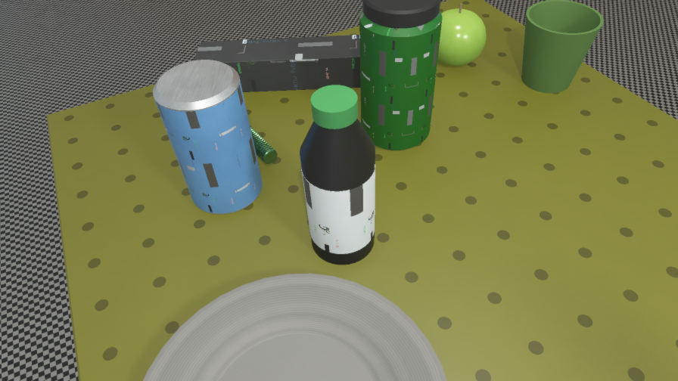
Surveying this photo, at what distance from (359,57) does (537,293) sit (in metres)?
0.309

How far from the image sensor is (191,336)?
348mm

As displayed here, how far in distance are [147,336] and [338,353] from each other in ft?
0.468

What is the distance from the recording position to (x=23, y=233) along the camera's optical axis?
4.558 feet

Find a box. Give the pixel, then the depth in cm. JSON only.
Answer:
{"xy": [289, 61], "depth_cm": 54.9}

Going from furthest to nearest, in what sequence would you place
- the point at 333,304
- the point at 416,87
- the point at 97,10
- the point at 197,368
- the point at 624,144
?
the point at 97,10
the point at 624,144
the point at 416,87
the point at 333,304
the point at 197,368

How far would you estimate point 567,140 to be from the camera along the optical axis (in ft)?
1.623

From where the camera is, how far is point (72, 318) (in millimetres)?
380

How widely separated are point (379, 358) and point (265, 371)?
7.8cm

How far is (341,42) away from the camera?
1.860ft

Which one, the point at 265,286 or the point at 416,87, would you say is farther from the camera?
the point at 416,87

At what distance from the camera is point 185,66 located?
39.4 cm

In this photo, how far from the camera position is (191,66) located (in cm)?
39.4

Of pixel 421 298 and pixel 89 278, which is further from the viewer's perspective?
pixel 89 278

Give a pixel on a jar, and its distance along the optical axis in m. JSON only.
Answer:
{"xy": [398, 69], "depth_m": 0.423}

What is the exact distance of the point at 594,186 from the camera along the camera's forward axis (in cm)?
45.0

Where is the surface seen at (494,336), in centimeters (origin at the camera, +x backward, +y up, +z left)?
(-35.4, -10.4, -11.1)

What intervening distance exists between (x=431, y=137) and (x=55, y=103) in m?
1.763

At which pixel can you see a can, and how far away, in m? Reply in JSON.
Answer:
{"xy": [210, 134], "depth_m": 0.378}

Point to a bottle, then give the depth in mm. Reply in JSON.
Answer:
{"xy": [339, 178], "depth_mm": 331}

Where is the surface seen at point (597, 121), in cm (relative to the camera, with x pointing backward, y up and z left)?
(-51.4, 7.2, -26.7)
